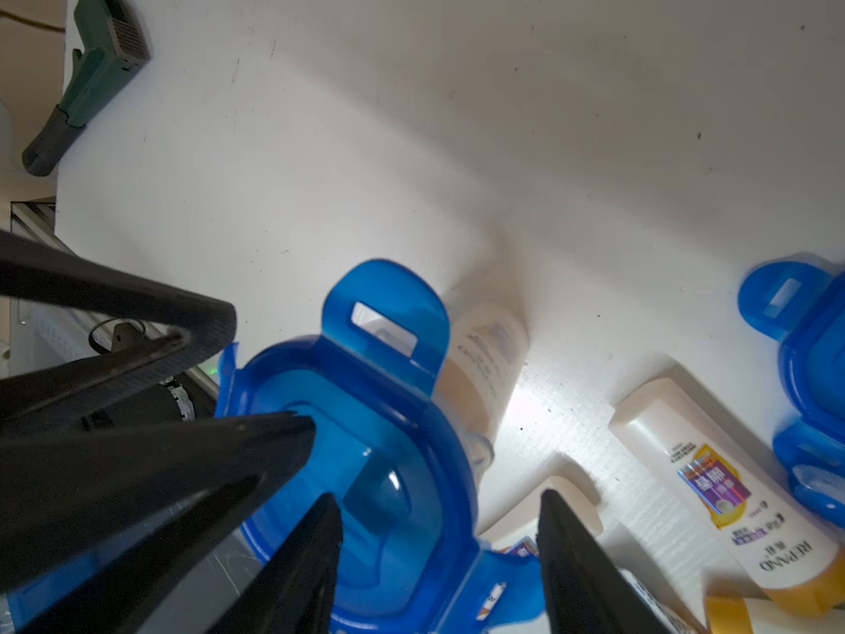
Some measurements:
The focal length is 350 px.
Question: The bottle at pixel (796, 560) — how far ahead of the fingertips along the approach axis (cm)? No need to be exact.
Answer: 4 cm

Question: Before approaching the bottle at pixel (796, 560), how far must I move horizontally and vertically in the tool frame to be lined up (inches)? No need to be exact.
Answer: 7 in right / 3 in down

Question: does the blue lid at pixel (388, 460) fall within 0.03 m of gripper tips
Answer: yep

